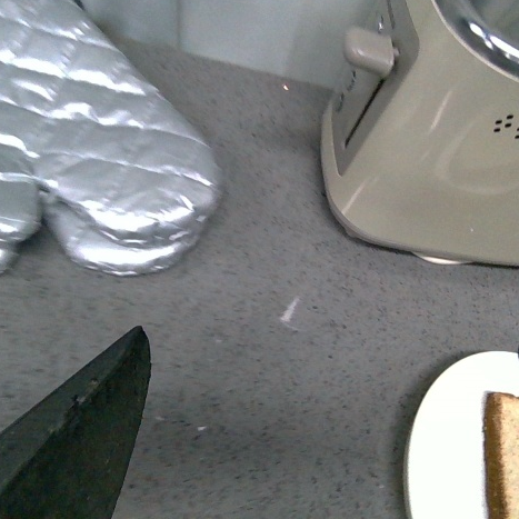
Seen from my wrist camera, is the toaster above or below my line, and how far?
0.5 cm up
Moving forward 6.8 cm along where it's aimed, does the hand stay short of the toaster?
Yes
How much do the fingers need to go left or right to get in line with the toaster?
9.8 cm to the right
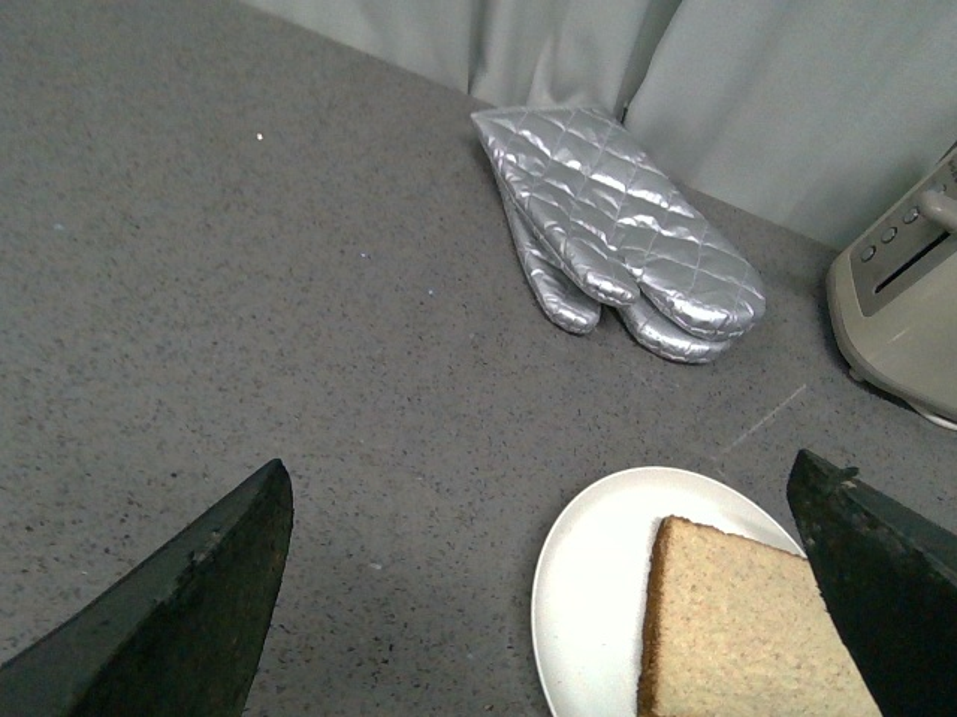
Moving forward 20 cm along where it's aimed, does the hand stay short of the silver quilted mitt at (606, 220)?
Yes
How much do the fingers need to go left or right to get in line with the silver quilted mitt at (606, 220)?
9.4 cm to the right
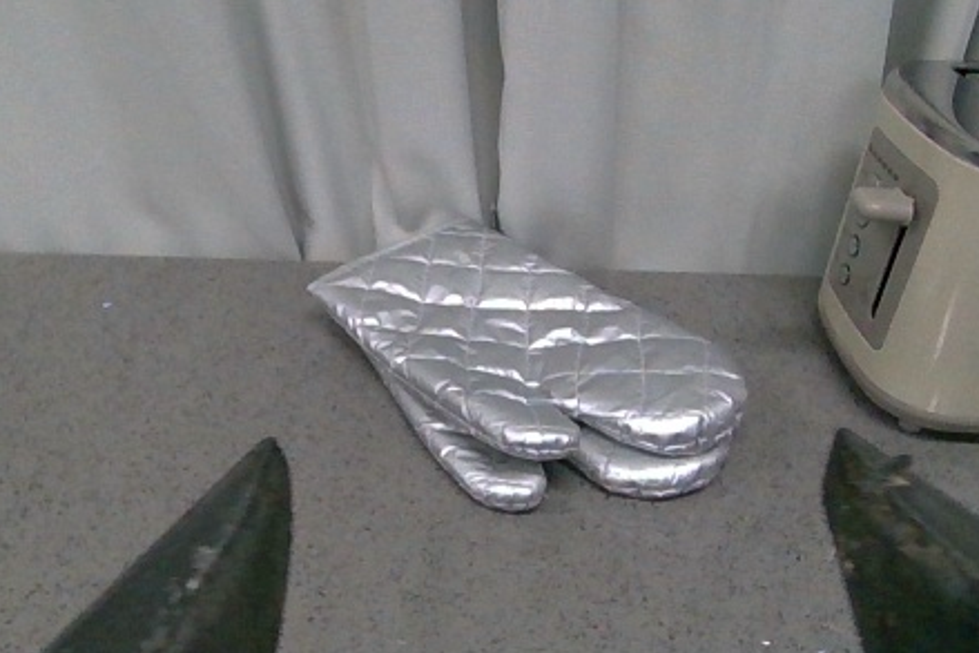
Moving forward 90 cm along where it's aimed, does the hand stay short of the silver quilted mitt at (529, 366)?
No
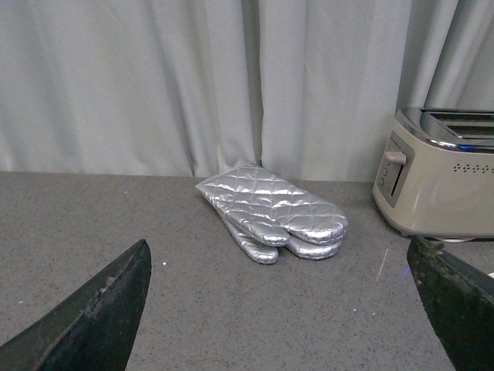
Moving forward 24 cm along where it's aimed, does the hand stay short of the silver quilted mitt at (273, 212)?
Yes
